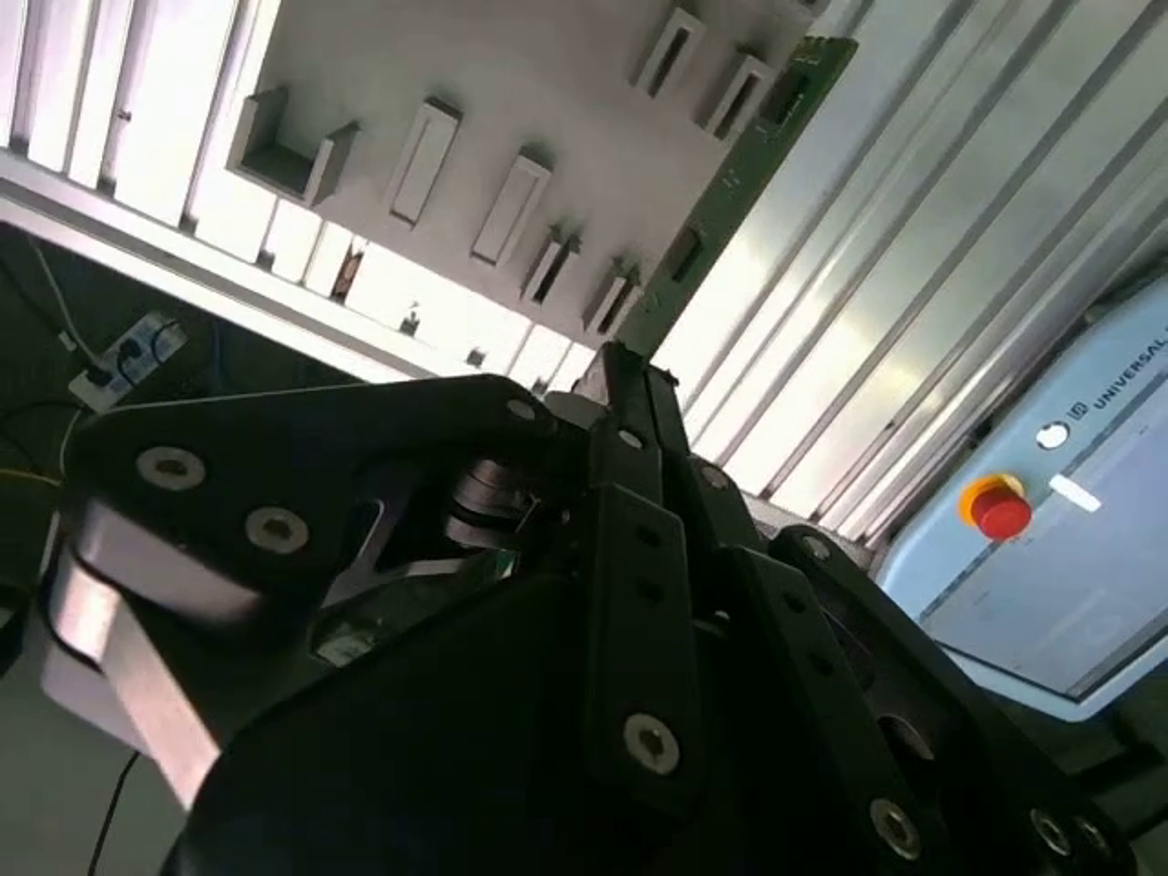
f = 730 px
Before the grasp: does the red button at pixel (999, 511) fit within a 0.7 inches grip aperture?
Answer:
No
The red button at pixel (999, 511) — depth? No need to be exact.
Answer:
Along the camera's viewing axis, the red button at pixel (999, 511) is 16 inches out.
